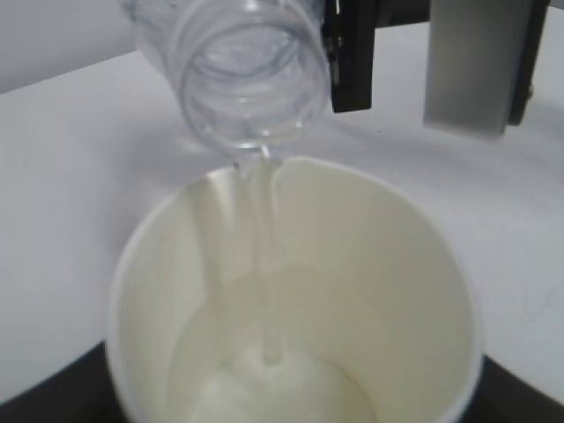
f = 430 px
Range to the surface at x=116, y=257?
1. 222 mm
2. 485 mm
1
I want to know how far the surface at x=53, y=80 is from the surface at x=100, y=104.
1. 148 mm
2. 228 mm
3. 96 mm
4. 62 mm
4
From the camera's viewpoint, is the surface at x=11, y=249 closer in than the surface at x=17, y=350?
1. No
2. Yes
1
